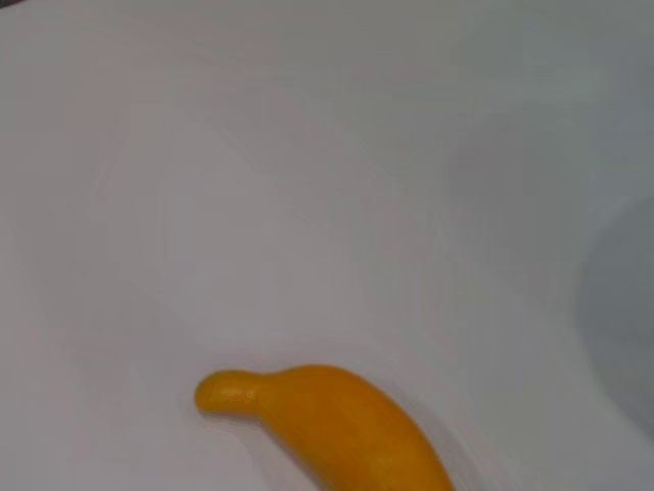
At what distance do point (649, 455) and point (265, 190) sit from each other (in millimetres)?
187

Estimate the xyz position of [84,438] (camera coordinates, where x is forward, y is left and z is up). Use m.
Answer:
(0.226, 0.085, -0.068)

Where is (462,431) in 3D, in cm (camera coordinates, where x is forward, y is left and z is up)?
(22.4, -5.1, -6.6)

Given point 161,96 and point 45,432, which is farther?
point 161,96

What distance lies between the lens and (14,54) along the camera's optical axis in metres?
0.346

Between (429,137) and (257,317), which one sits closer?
(257,317)

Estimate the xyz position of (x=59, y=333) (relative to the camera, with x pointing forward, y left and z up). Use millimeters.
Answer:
(250, 104, -34)

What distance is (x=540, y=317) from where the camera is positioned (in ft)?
0.819

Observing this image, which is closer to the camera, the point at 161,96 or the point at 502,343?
the point at 502,343

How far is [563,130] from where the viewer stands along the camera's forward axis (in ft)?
1.008

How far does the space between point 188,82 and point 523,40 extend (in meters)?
0.184

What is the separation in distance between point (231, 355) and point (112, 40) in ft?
0.684

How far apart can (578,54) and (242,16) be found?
0.616ft

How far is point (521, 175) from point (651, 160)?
62 mm

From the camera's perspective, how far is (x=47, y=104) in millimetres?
325

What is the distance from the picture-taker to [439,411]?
0.228m

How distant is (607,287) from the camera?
25.7 cm

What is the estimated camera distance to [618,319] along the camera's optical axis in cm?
24.9

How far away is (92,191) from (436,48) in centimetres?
19.7

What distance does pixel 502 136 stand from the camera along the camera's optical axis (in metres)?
0.307

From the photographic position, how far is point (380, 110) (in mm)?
319
